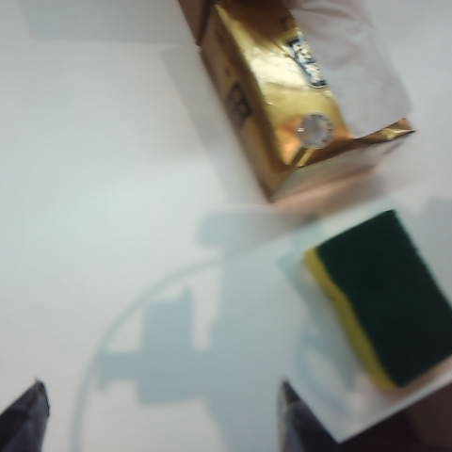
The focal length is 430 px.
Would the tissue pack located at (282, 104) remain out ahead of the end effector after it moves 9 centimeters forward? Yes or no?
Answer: yes
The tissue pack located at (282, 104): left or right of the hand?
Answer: right
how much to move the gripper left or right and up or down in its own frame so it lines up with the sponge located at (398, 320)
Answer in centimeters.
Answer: right by 13.6, down by 11.1
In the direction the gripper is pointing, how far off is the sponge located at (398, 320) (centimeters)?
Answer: 15.3
